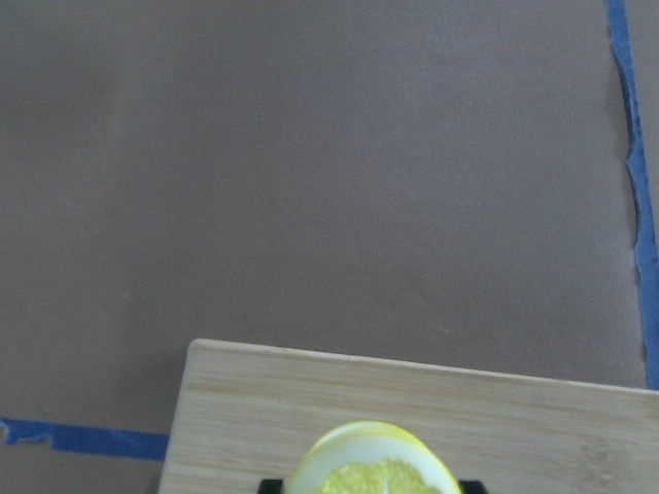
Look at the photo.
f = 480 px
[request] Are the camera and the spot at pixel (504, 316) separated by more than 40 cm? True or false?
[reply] false
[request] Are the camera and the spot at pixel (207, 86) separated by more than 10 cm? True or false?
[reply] true
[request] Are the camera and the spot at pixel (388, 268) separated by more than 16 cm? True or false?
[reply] true
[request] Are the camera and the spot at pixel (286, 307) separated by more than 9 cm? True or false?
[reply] true
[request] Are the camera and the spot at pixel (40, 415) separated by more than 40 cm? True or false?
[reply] false
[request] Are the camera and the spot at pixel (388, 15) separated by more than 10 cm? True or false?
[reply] true
